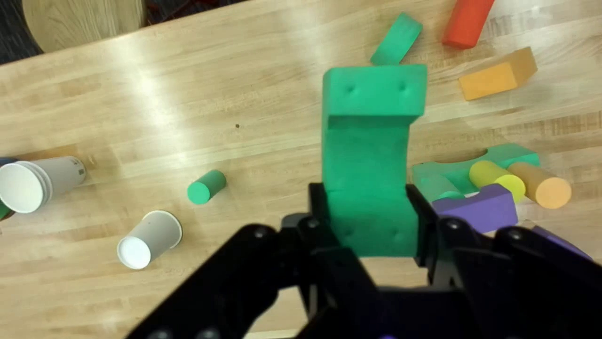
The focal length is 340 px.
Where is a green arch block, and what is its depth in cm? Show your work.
Location: (371, 150)
Edges: (369, 255), (375, 67)
Size in pixels = sqrt((375 - 369)**2 + (255 - 67)**2) = 188 px
Actual size ~ 7.6 cm
Depth = focal length * actual size / size in pixels = 340 * 7.6 / 188 = 13.7 cm
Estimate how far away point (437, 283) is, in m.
0.12
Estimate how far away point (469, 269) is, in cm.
9.4
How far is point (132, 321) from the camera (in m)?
0.70
